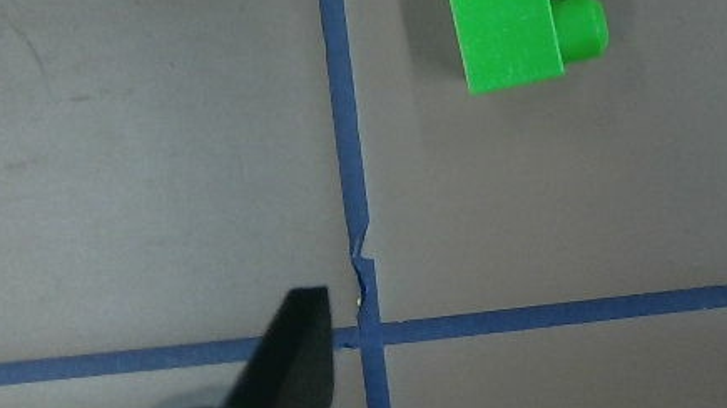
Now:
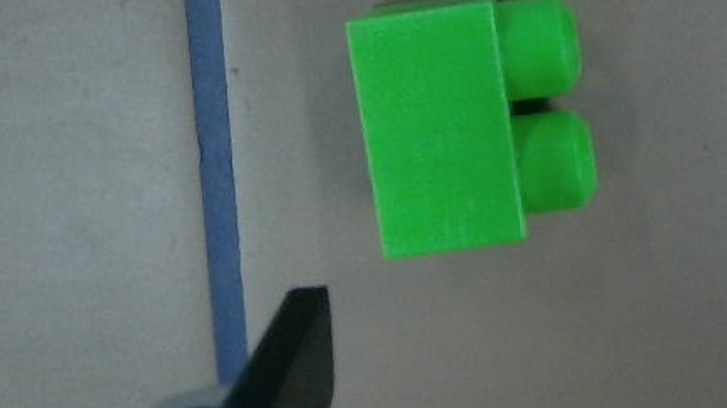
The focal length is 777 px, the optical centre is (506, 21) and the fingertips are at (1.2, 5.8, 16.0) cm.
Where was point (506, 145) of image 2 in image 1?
[547, 11]
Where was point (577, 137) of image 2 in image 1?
[594, 9]
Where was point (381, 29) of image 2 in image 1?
out of view
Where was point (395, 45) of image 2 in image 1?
out of view
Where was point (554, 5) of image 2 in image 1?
out of view
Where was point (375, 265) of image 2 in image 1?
[453, 115]
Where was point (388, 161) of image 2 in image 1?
[469, 24]
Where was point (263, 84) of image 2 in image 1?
out of view
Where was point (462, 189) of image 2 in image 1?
[519, 42]
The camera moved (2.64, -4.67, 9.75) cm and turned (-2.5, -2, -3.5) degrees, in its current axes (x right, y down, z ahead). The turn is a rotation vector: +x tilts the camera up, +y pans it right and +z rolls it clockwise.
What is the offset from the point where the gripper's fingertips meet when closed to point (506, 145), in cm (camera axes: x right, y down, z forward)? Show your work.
In image 1: (547, 11)
Lens distortion: small
Without the rotation = (547, 11) rotated by (2.5, 2, 3.5) degrees = (576, -20)
Parallax in y = -20 - 145 = -165 px
Pixels from centre = -20 - 21 = -41 px
Depth = (focal length * move down - pixels from centre * move ahead) / parallax = (777 * (-4.67) - (-41) * 9.75) / (-165) = (-3628.59 - (-399.75)) / (-165) = -3228.84 / (-165) = 19.6 cm
Right of the camera = (x - centre x) * depth / focal length = (506 - 506) * 19.6 / 777 = 0.0 cm
Down from the camera = (y - centre y) * depth / focal length = (145 - 21) * 19.6 / 777 = 3.1 cm
From the fingertips = (right, down, depth) - fingertips = (0.0, 3.1, 19.6) - (1.2, 5.8, 16.0) = (-1.2, -2.7, 3.6) cm
Would closing now pinch that exact spot? no
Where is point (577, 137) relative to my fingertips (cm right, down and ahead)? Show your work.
In image 1: (594, 9)
Lens distortion: small
Without the rotation = (594, 9) rotated by (2.5, 2, 3.5) degrees = (623, -19)
Parallax in y = -19 - 137 = -156 px
Pixels from centre = -19 - 21 = -40 px
Depth = (focal length * move down - pixels from centre * move ahead) / parallax = (777 * (-4.67) - (-40) * 9.75) / (-156) = (-3628.59 - (-390)) / (-156) = -3238.59 / (-156) = 20.8 cm
Right of the camera = (x - centre x) * depth / focal length = (577 - 506) * 20.8 / 777 = 1.9 cm
Down from the camera = (y - centre y) * depth / focal length = (137 - 21) * 20.8 / 777 = 3.1 cm
From the fingertips = (right, down, depth) - fingertips = (1.9, 3.1, 20.8) - (1.2, 5.8, 16.0) = (0.7, -2.7, 4.8) cm
Would closing now pinch that exact spot? no
